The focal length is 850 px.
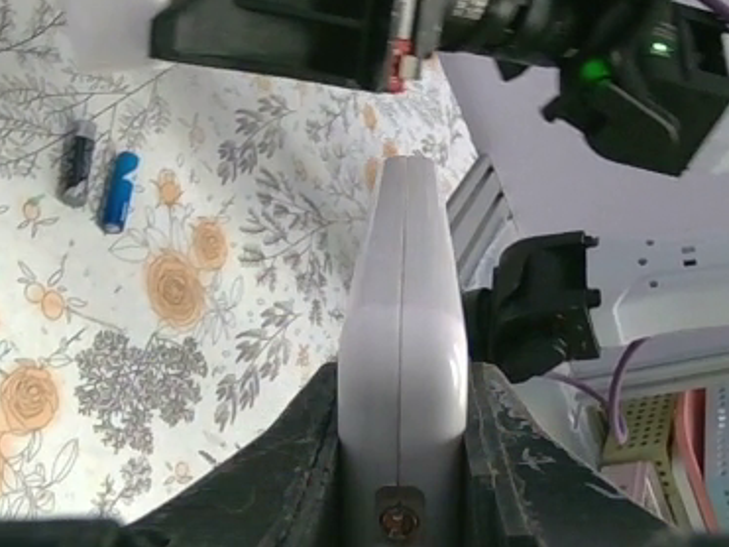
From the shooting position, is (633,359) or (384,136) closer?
(384,136)

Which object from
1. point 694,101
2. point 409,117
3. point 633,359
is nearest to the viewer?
point 694,101

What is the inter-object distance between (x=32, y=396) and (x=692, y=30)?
346 millimetres

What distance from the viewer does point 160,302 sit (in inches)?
16.87

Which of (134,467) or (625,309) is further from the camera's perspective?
(625,309)

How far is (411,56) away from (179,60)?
85 millimetres

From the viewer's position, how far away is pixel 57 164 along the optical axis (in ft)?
1.294

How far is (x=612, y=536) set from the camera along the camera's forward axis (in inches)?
2.80

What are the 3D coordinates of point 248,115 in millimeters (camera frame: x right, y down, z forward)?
(-71, -99, 534)

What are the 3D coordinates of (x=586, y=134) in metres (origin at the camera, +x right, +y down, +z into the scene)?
(0.107, -0.066, 0.398)

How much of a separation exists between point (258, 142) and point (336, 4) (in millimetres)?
222

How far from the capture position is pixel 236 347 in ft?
1.547

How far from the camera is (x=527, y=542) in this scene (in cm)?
7.3

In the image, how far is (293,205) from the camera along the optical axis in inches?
21.81

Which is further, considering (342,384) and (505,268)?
(505,268)

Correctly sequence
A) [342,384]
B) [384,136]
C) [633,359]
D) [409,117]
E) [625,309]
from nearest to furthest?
[342,384]
[625,309]
[384,136]
[409,117]
[633,359]

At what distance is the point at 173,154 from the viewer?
0.465 meters

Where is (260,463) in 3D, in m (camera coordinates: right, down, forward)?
(-0.011, 0.021, 0.096)

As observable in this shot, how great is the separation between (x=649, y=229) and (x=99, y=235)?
625 mm

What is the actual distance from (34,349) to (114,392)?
1.77 inches

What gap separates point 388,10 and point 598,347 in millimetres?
318

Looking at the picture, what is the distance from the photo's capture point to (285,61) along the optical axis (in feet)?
1.045

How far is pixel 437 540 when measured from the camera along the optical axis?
0.108 metres
